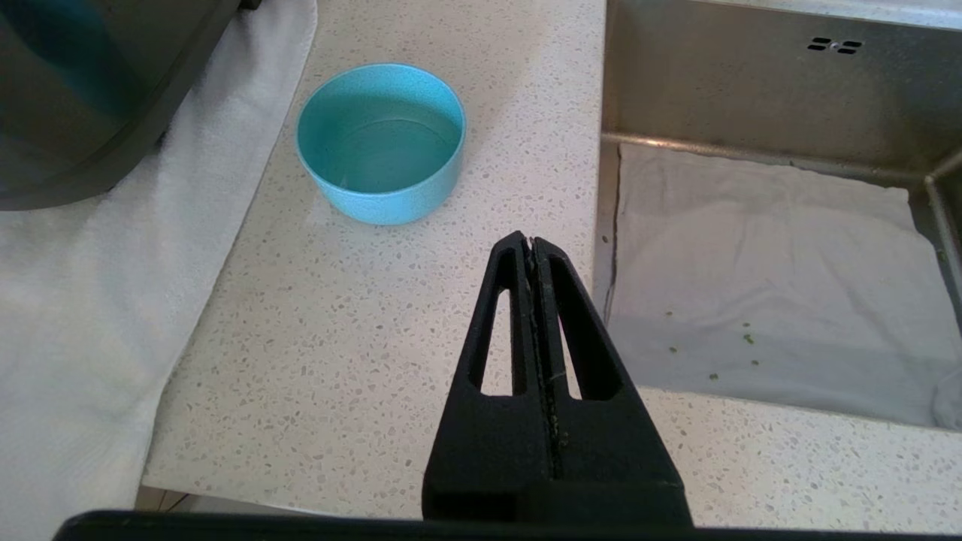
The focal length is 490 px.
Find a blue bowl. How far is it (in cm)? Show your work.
Pixel: (380, 143)
Edge pixels: (367, 222), (390, 63)
Span in the image = √((390 − 367)² + (222 − 63)²) = 161 px
Real span ≈ 10.5 cm
Depth = focal length × real span / span in the image = 490 × 10.5 / 161 = 32.0 cm
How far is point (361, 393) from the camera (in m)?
0.297
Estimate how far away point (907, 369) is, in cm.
50.6
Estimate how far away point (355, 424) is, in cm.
29.0
